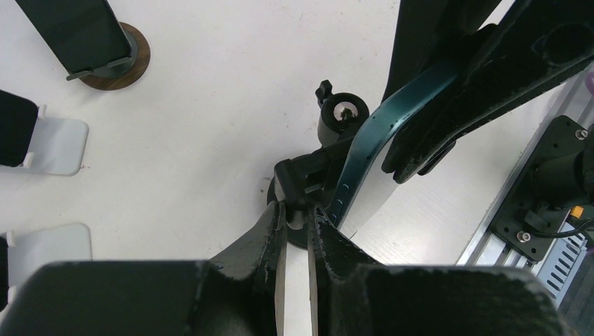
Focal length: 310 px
Query: quick q: the point at (154, 111) under 8 inches from the cam? (Y/N)
Result: N
Query: Checking: how far is the point at (577, 293) from my camera right now (inches)?
Result: 14.5 inches
Query: How far is the point at (143, 117) from me, looking through this camera (inches)?
Result: 14.4 inches
Query: Could you estimate how far the point at (202, 282) is from the camera (inches)?
Result: 1.4 inches
Query: what's the real distance the point at (277, 94) to the point at (202, 282)
I need it in inches.
Result: 14.5 inches
Query: Give me the range from the camera to the point at (264, 287). I need it in inches.
Result: 2.5 inches
Query: Depth to the point at (277, 94), please. I need it in inches.
Result: 15.2 inches
Query: Find the real distance, not the image one, between the point at (517, 163) and the point at (154, 111). I need it in inches.
Result: 18.4 inches
